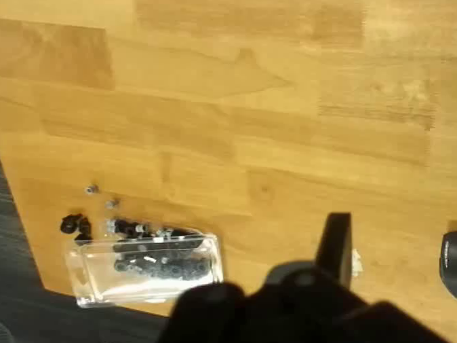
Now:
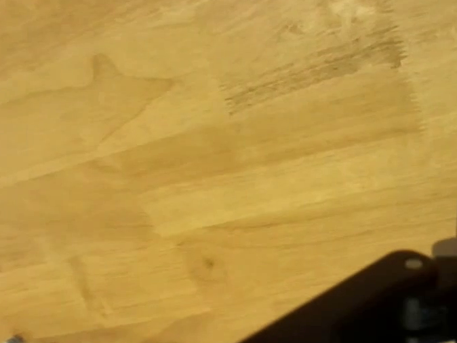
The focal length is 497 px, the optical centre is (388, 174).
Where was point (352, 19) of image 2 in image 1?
[413, 97]
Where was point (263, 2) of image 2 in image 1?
[366, 67]
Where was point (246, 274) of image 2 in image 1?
[286, 203]
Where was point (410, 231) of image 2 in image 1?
[396, 214]
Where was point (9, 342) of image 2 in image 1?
[90, 188]
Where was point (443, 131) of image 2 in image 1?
[438, 171]
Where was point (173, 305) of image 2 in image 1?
[226, 205]
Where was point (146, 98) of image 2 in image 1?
[267, 84]
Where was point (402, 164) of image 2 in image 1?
[408, 178]
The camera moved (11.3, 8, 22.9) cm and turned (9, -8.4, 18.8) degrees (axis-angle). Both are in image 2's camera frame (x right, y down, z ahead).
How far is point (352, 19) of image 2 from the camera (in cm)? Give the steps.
In image 1: (413, 97)
Lens distortion: small
Without the rotation = (413, 97) rotated by (-9, 8.4, -18.8) degrees = (471, 158)
Disparity in y = 158 - 19 = 139 px
Pixels from centre = 158 - 174 = -16 px
Depth = (focal length * move down - pixels from centre * move ahead) / disparity = (497 * 8 - (-16) * 22.9) / 139 = (3976 - (-366.4)) / 139 = 4342.4 / 139 = 31.2 cm
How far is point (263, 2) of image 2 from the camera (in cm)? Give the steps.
In image 1: (366, 67)
Lens distortion: small
Without the rotation = (366, 67) rotated by (-9, 8.4, -18.8) degrees = (417, 146)
Disparity in x = 417 - 263 = 154 px
Pixels from centre = 417 - 388 = 29 px
Depth = (focal length * move right - pixels from centre * move ahead) / disparity = (497 * 11.3 - 29 * 22.9) / 154 = (5616.1 - 664.1) / 154 = 4952 / 154 = 32.2 cm
